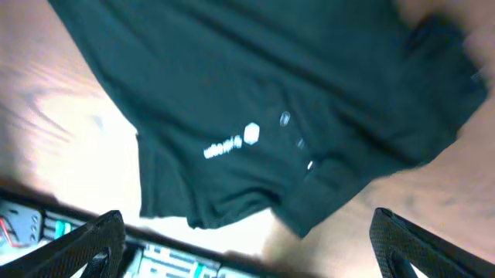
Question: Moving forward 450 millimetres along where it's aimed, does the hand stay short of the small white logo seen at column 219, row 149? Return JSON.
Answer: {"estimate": false}

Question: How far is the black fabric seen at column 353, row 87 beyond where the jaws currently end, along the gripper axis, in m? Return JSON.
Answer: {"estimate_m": 0.279}

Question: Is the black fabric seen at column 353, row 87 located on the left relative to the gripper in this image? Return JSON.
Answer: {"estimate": false}

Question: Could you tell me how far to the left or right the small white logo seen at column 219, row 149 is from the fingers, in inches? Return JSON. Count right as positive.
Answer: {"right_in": -1.6}

